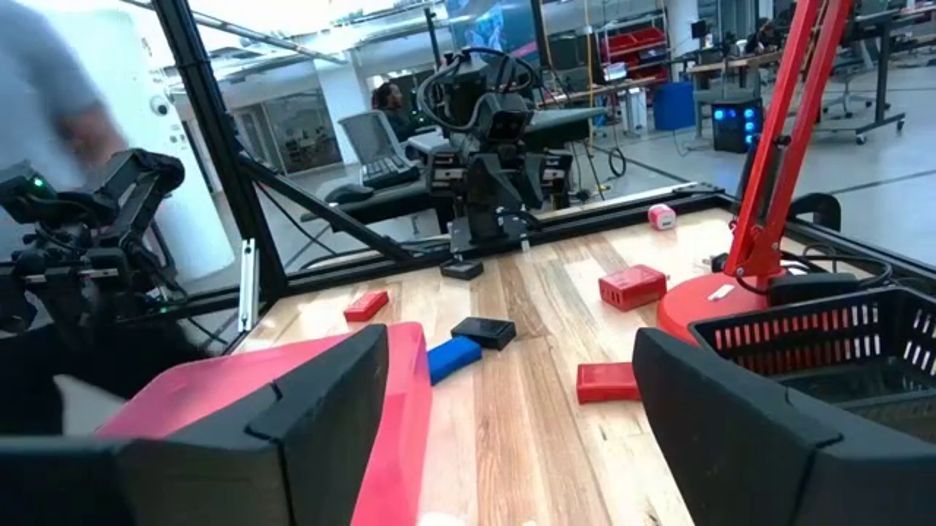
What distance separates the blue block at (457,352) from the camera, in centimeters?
46.7 cm

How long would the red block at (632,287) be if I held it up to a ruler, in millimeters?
70 mm

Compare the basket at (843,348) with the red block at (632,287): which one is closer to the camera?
the basket

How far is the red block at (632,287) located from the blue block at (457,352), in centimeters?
19.7 cm

